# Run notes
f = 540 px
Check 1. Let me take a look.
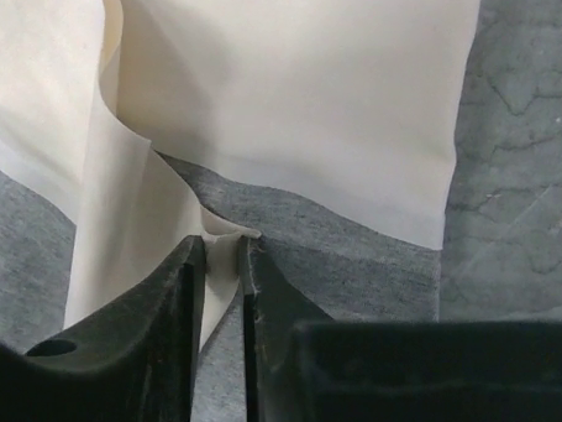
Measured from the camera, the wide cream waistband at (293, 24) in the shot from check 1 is 11.8 centimeters away.
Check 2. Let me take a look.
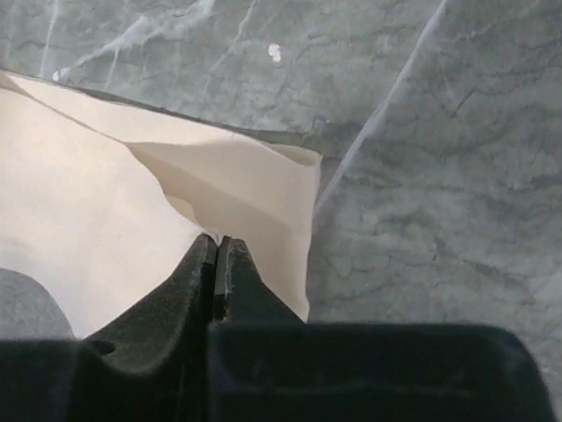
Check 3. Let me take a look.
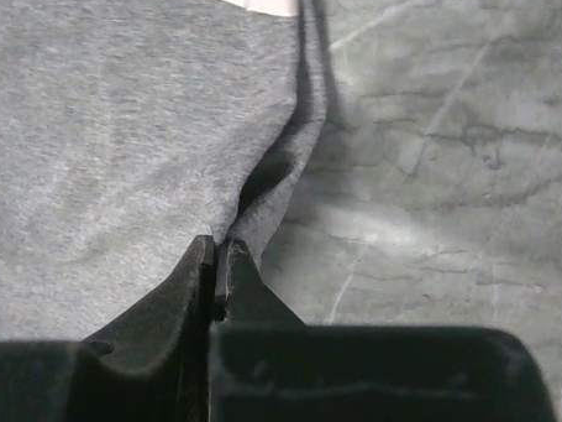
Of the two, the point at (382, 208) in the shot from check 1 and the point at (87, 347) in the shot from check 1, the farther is the point at (382, 208) in the shot from check 1.
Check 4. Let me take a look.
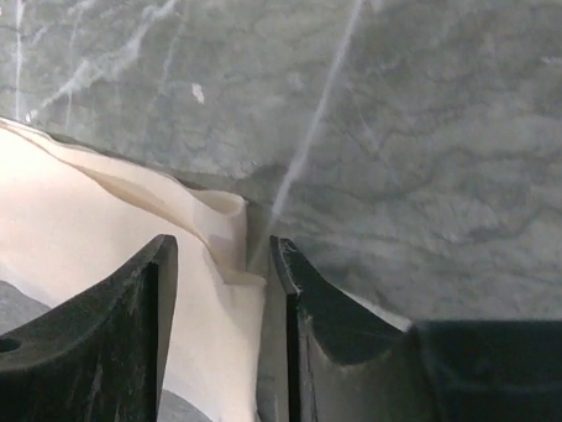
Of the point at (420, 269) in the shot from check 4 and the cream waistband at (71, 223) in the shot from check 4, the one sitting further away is the cream waistband at (71, 223) in the shot from check 4.
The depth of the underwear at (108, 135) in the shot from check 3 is 18.6 centimeters.
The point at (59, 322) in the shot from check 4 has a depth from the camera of 8.7 centimeters.
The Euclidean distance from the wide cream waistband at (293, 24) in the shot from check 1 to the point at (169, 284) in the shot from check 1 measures 6.2 centimeters.
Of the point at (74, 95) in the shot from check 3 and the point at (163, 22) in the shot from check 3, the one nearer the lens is the point at (163, 22) in the shot from check 3.
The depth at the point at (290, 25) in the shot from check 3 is 14.0 centimeters.
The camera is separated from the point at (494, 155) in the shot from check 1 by 11.6 centimeters.
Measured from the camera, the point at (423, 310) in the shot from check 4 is 13.9 centimeters away.
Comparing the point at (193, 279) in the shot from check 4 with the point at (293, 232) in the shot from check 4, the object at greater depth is the point at (193, 279) in the shot from check 4.
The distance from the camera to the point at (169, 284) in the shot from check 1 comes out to 10.8 centimeters.
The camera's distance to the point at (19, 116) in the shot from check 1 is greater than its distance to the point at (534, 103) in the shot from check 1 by 4.5 centimeters.
